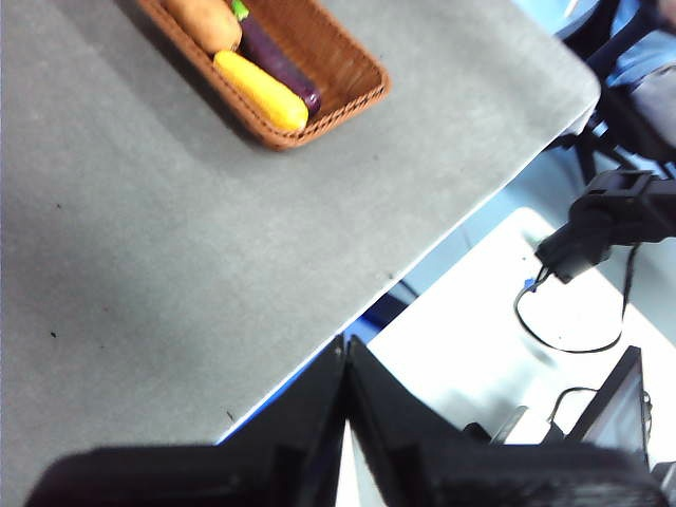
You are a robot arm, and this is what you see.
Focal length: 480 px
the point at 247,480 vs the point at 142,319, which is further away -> the point at 142,319
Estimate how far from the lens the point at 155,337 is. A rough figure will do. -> around 41 cm
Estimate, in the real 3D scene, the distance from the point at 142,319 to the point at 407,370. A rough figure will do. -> around 26 cm
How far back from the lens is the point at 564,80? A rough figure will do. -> around 80 cm
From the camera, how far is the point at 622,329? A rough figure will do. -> around 60 cm
